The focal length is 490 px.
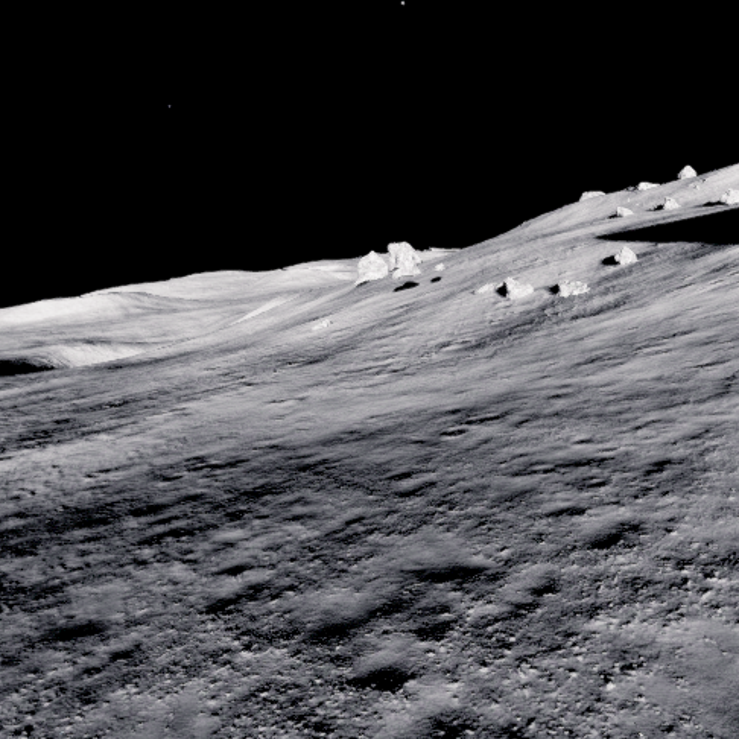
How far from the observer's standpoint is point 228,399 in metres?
28.0

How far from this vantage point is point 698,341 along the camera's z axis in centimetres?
1495

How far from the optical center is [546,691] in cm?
497

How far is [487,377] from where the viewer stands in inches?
715

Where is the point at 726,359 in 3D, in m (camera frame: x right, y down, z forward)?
(9.66, -0.29, 12.95)

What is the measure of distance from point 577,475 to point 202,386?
29666 mm

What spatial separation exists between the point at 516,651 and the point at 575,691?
76cm

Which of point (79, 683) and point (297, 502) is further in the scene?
point (297, 502)

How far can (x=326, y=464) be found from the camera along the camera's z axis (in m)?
13.4

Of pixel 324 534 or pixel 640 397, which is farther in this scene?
pixel 640 397

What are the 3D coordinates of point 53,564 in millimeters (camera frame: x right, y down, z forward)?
(-6731, 4138, 10897)

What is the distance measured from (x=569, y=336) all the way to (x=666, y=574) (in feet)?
51.8

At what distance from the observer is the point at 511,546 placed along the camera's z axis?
752cm

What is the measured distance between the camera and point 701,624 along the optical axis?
17.3ft

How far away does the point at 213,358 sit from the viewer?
5115 cm

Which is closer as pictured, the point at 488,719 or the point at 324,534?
the point at 488,719

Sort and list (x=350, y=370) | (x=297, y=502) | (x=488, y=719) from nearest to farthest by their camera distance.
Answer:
(x=488, y=719), (x=297, y=502), (x=350, y=370)

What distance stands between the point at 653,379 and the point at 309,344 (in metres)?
31.0

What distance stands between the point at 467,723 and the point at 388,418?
461 inches

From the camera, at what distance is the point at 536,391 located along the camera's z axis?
15.0 metres

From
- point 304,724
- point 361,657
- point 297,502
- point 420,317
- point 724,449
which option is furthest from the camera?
point 420,317

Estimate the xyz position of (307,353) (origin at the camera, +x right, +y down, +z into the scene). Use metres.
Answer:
(-4.65, -1.32, 37.34)

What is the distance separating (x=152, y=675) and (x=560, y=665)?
5.01 metres
